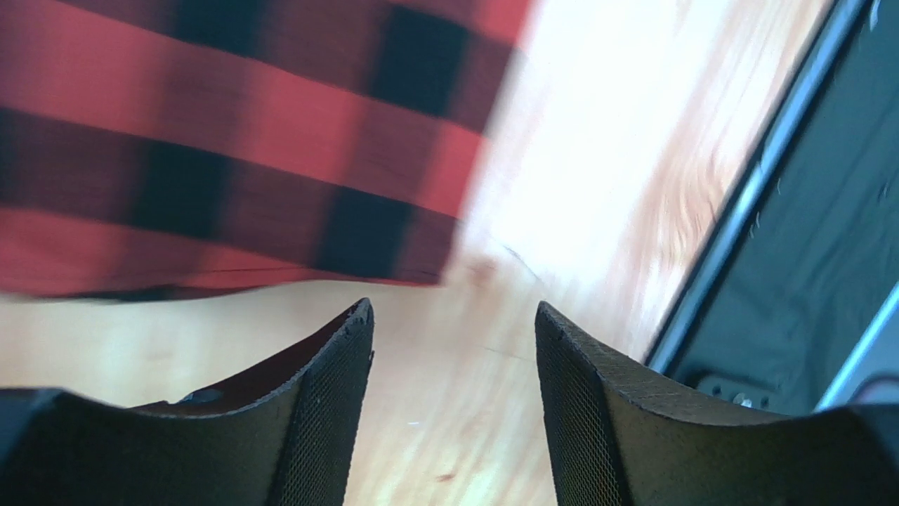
- sideways alignment to the cloth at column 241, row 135 (centimetres; positive means right): -8.8
- forward gap from the gripper tips along the tool axis to the cloth (centimetres): 7.6
